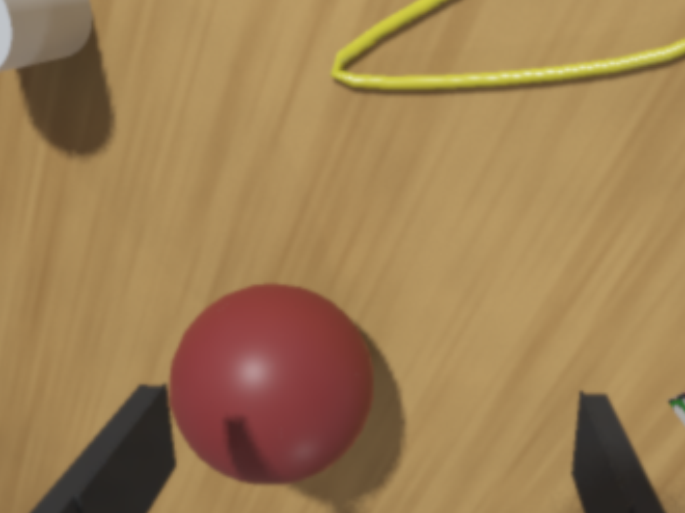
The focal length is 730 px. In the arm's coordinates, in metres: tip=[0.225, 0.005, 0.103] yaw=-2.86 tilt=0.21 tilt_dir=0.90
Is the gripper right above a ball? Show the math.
Ball: pixel (270, 385)
Spot straight below the gripper: (434, 279)
Offset right in the picture ≈ -0.031 m
Offset up in the picture ≈ -0.009 m
Picture right, in the arm's axes = (cos(yaw), sin(yaw)) = (cos(-2.86), sin(-2.86)) = (-0.961, -0.278)
Picture up, in the arm's axes = (-sin(yaw), cos(yaw)) = (0.278, -0.961)
Move = offset right × picture right + offset up × picture up = -0.031 × (-0.961, -0.278) + (-0.009) × (0.278, -0.961) = (0.027, 0.017) m
Goal = tip + move = (0.225, 0.005) + (0.027, 0.017) = (0.252, 0.022) m
Distance to move = √(0.027² + 0.017²) = 0.032 m
Lined up (within 0.02 m)? 0.032 ≥ 0.02, so no
